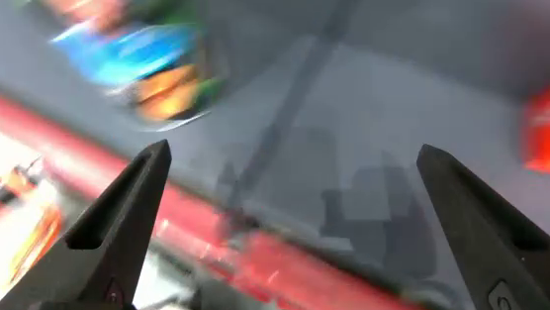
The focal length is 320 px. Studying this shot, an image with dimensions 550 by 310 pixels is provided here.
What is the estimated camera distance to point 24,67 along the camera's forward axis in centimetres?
22.5

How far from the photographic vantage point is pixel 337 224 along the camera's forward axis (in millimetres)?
176

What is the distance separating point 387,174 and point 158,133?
140mm

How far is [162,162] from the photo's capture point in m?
0.114

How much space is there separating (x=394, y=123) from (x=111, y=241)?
177 mm

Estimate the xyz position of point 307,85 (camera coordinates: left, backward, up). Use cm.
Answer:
(-2.1, -21.8, 4.6)

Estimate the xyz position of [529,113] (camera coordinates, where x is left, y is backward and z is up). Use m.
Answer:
(-0.163, -0.207, 0.027)

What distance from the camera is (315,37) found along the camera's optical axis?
0.238 metres

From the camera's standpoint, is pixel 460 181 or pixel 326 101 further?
pixel 326 101

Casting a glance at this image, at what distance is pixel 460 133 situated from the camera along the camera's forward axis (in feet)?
0.661

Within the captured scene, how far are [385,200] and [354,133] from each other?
0.045m

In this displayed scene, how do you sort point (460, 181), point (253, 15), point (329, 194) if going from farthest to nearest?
1. point (253, 15)
2. point (329, 194)
3. point (460, 181)

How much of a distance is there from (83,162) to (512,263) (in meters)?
0.209

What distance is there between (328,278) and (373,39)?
16.9 cm

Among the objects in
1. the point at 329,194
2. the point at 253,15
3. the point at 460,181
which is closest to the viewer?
the point at 460,181

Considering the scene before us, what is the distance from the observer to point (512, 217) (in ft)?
0.273

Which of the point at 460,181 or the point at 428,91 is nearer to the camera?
the point at 460,181

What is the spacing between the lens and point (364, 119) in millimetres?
206

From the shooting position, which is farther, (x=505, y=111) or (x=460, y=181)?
(x=505, y=111)

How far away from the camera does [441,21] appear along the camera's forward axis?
243 millimetres

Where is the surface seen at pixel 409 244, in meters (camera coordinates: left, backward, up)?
(-0.071, -0.172, -0.047)

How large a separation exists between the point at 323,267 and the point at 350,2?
19.9 centimetres

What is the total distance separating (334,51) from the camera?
232 millimetres
